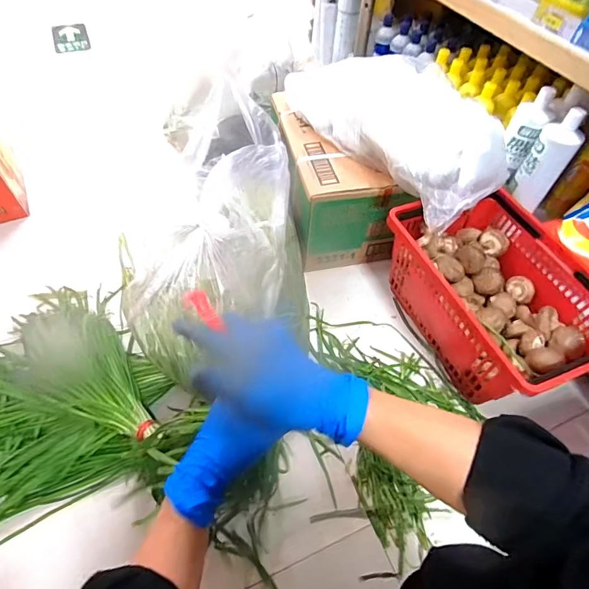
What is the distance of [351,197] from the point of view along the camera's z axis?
78.8 cm

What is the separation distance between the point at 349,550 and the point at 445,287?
1.543ft

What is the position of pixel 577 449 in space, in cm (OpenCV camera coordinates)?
(56.4, 30.9, 75.8)

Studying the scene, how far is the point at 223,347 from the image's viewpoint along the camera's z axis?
1.935ft

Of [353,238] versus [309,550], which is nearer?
[309,550]

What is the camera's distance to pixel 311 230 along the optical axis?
2.791 feet

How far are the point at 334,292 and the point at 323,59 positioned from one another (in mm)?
913

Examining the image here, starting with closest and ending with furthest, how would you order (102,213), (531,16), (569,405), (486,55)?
1. (531,16)
2. (569,405)
3. (486,55)
4. (102,213)

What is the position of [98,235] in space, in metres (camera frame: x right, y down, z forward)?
(-0.519, -0.156, 1.006)

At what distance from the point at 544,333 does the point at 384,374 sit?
31.7 centimetres

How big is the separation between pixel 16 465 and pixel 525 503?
0.753m

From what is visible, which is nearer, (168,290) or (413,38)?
(168,290)

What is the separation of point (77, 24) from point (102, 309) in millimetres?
1600

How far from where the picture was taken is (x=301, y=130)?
888 mm

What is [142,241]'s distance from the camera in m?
0.993

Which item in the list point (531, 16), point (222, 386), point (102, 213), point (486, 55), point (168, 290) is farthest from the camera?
point (102, 213)

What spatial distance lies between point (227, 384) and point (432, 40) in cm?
96.4

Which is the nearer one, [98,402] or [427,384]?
[98,402]

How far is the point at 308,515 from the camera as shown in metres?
0.625

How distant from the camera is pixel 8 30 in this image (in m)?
1.674

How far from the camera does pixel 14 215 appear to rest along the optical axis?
102.3cm

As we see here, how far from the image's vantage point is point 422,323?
0.832 m

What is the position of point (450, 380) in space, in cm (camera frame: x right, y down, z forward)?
(33.0, 18.2, 80.6)
